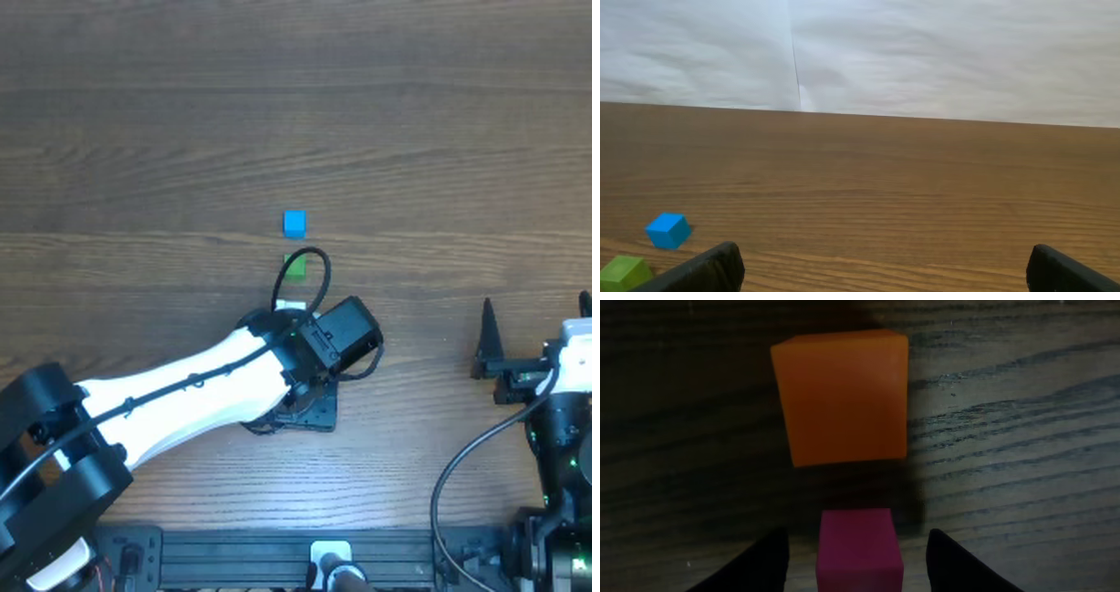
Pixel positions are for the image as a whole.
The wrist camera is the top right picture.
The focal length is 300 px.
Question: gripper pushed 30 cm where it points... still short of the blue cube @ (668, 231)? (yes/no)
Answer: No

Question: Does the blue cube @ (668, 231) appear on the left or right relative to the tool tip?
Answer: Left

